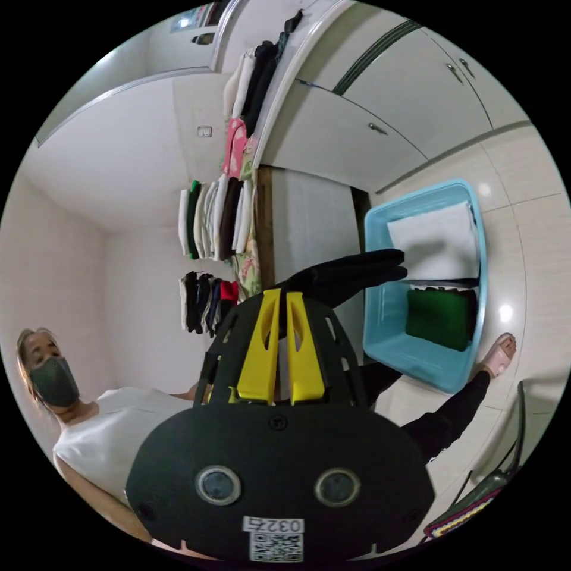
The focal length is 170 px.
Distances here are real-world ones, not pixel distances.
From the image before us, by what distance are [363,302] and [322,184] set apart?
56.6 centimetres

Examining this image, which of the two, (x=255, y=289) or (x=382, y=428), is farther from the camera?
(x=255, y=289)

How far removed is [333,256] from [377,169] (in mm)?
435

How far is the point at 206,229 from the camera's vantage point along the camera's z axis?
0.550m

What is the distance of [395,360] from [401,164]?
2.444 feet

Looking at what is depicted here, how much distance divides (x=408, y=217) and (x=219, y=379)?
0.654m

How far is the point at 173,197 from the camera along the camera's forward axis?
1285mm

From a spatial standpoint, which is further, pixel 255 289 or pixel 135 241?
pixel 135 241

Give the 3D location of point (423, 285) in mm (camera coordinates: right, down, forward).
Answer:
(527, -17, 501)

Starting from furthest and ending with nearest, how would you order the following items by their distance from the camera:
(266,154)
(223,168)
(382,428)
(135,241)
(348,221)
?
(135,241)
(223,168)
(348,221)
(266,154)
(382,428)

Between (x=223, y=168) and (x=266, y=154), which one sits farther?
(x=223, y=168)

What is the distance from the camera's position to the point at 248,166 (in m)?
0.582

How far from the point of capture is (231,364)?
67mm

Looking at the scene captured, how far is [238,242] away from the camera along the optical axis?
58.1 cm

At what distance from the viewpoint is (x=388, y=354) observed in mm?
499

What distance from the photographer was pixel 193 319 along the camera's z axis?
882mm

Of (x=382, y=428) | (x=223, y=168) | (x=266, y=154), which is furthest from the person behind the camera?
(x=223, y=168)

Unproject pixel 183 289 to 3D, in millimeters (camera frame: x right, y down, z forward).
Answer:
(-553, -6, 843)

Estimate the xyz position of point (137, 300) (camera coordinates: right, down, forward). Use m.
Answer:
(-1.776, 0.118, 1.593)

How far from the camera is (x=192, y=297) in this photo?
873mm

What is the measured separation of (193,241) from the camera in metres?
0.553

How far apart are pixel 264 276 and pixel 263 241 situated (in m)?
0.117

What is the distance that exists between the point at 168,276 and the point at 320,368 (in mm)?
2160
